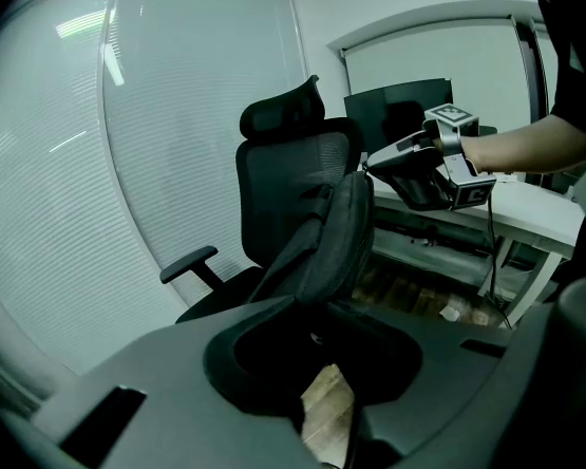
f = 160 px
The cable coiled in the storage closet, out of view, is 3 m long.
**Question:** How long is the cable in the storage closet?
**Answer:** 3 m

**Question:** Which is nearer in depth, pixel (401, 102) or pixel (422, 295)?
**Answer:** pixel (401, 102)

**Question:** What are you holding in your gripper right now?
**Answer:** Nothing that I can see.

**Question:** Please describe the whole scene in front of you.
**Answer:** It looks like an office, with a black mesh office chair holding a dark bag and a white desk with a monitor behind it. On the right, a person's arm reaches in with a handheld device marked with square black-and-white patterns. There are glass panels with blinds on the left and a pale window shade at the back.

**Question:** Roughly how far is the black office chair located at (287, 151) from pixel (172, 303) in the actual scene? (Unit: m) Leave out the unit.
**Answer:** 1.009

**Question:** What's the camera depth reading for the black office chair located at (287, 151)? (Unit: m) Leave out the unit.
**Answer:** 0.485

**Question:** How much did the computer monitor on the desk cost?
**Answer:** I can't tell the monitor's price from a photo.

